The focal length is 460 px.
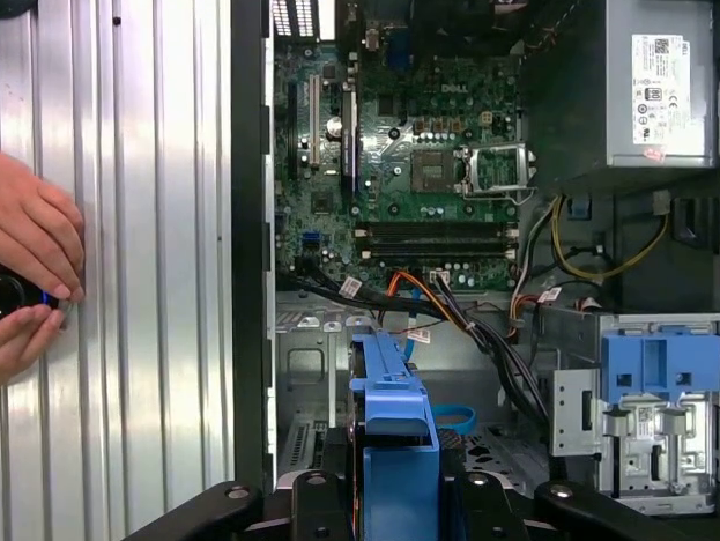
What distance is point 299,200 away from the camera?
44.9cm

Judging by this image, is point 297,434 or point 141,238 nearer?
point 297,434

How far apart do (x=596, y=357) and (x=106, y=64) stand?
522mm

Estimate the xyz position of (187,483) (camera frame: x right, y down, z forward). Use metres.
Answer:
(-0.176, 0.218, 0.464)

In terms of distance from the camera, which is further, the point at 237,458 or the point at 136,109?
the point at 136,109

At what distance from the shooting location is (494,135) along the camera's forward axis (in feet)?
1.507

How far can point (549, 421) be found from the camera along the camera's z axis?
0.349m

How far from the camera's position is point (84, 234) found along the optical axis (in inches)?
18.06

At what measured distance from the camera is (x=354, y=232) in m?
0.451

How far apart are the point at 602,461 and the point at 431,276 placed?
0.201m

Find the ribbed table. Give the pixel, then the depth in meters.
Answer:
(142, 338), 0.461 meters

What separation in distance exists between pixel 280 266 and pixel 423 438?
0.331 m

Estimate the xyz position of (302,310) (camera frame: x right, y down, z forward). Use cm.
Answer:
(-5.8, 4.0, 45.8)

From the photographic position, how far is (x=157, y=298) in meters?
0.463

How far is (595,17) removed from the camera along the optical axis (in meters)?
0.334

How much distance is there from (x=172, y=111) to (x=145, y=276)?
17.0cm

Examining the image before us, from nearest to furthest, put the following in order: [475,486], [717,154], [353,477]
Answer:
[475,486] → [353,477] → [717,154]

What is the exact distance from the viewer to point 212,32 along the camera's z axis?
1.527 ft
